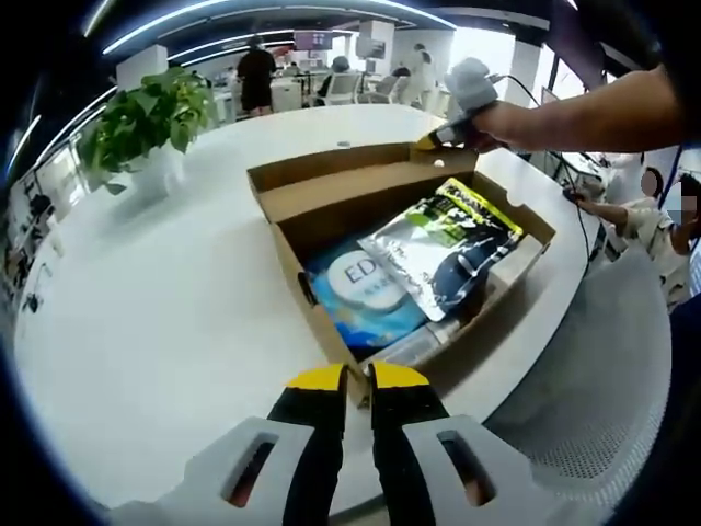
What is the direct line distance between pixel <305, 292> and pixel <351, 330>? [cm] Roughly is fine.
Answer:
6 cm
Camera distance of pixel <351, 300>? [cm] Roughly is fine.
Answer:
21 cm
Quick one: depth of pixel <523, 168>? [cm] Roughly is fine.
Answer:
62 cm
